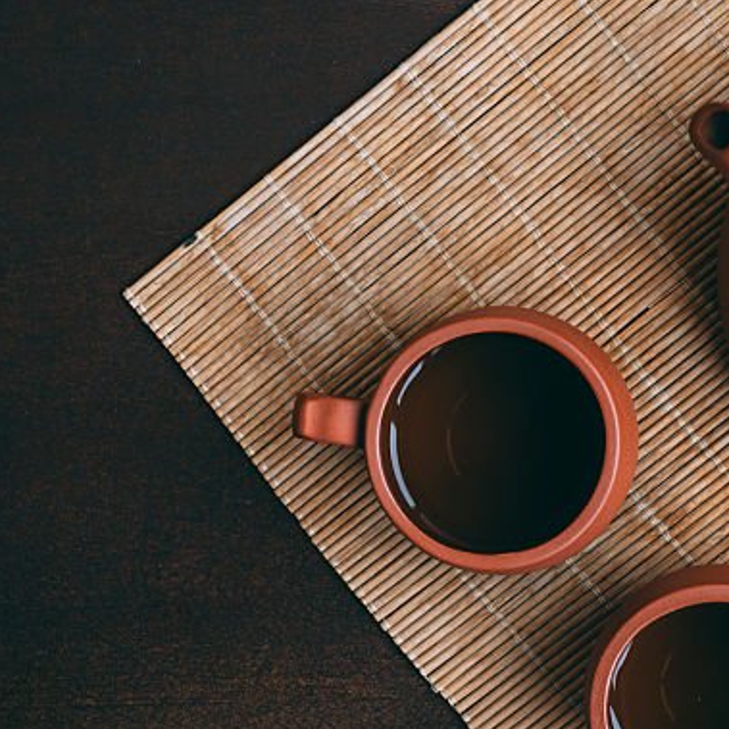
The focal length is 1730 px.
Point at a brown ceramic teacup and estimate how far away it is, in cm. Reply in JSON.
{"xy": [493, 437], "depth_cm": 55.0}
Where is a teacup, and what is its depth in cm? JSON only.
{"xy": [716, 710], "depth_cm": 54.9}
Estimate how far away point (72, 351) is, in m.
0.60
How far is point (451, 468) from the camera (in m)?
0.55
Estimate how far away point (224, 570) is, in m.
0.60
